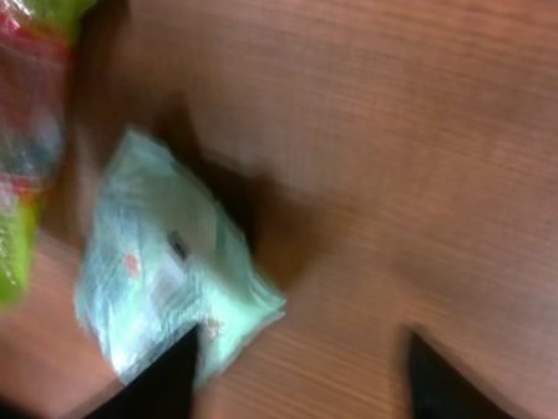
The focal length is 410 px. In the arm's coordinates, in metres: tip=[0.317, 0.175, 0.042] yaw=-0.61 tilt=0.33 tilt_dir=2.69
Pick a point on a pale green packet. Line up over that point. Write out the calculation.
Pale green packet: pixel (170, 277)
Going straight down, the gripper lands at: (353, 225)
Gap right in the picture ~ -0.054 m
Gap up in the picture ~ -0.012 m
Picture right, in the arm's axes = (cos(yaw), sin(yaw)) = (cos(-0.61), sin(-0.61)) = (0.820, -0.573)
Picture up, in the arm's axes = (-sin(yaw), cos(yaw)) = (0.573, 0.820)
Move = gap right * picture right + gap up * picture up = -0.054 * (0.820, -0.573) + (-0.012) * (0.573, 0.820) = (-0.051, 0.021) m
New position = tip + move = (0.317, 0.175) + (-0.051, 0.021) = (0.266, 0.196) m
Length of the move = sqrt((-0.051)**2 + 0.021**2) = 0.055 m
Lined up before moving (within 0.02 m)? 0.055 >= 0.02, so no
